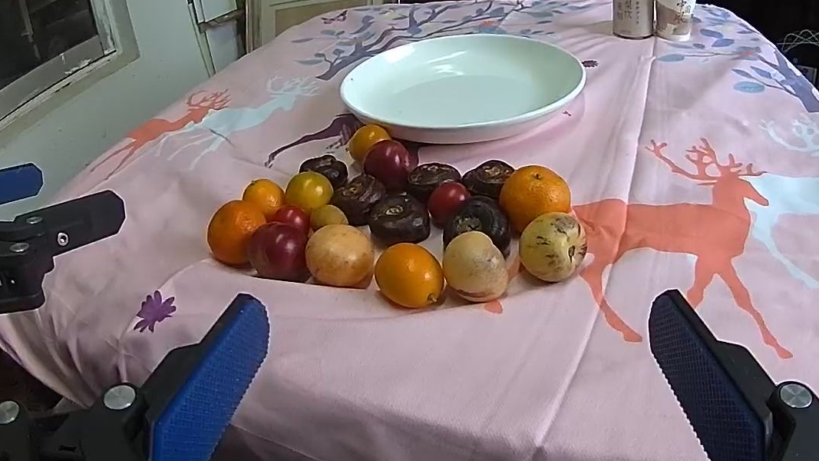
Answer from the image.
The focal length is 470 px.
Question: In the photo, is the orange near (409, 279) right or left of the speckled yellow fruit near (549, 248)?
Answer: left

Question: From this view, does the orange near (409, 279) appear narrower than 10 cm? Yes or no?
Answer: yes

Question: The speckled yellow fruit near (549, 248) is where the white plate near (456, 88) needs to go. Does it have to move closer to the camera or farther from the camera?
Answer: closer

